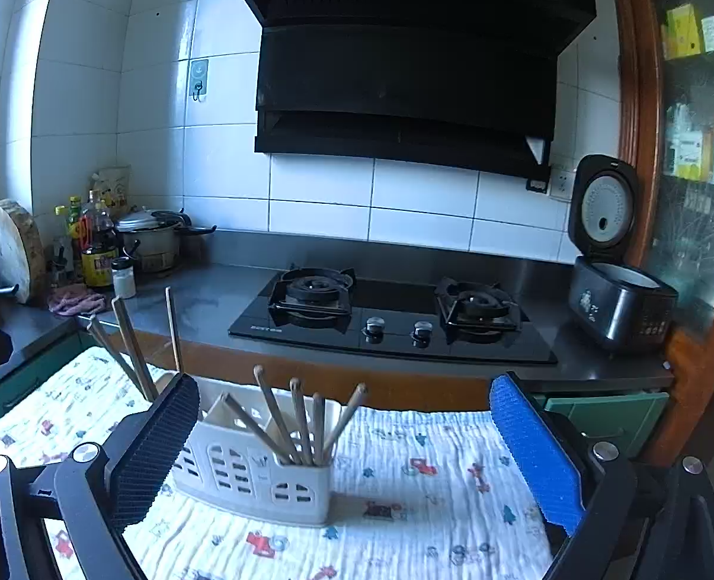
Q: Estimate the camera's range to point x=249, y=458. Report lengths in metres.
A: 0.299
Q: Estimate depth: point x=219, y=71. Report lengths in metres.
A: 0.988
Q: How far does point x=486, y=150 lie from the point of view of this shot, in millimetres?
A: 968
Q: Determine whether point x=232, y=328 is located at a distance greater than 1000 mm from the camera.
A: Nope
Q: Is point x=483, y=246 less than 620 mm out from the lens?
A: Nope
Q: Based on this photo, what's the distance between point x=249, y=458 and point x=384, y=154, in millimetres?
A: 903
